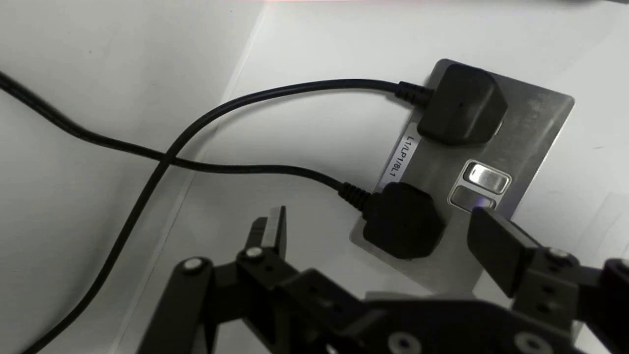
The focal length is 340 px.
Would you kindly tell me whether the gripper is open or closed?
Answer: It is open.
I need to know which of the surface at (301, 54) and the black plug at (403, 224) is farther from the camera. Use a full sentence.
Answer: Of the pair the surface at (301, 54) and the black plug at (403, 224), the one farther out is the surface at (301, 54).
Please report the distance between the lens and the surface at (591, 212). (Unit: millimetres) Roughly is fine. Use a full sentence.
Answer: The range from the camera to the surface at (591, 212) is 195 millimetres.
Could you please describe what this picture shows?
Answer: Two black plugs with black cables sit in a metal socket plate on a white surface, with a dark gripper in the foreground.
Between the surface at (343, 303) and the surface at (273, 25), which is at greater depth? Use a full sentence.
Answer: Between the surface at (343, 303) and the surface at (273, 25), the one lying at greater depth is the surface at (273, 25).
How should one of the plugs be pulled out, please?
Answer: Grip the plug's body firmly and pull it straight out, rather than tugging on the cable.
Of the surface at (290, 130) and the metal wall socket plate at (533, 115), which lies nearer to the camera? Use a full sentence.
Answer: Of the surface at (290, 130) and the metal wall socket plate at (533, 115), the lower depth value goes to the metal wall socket plate at (533, 115).
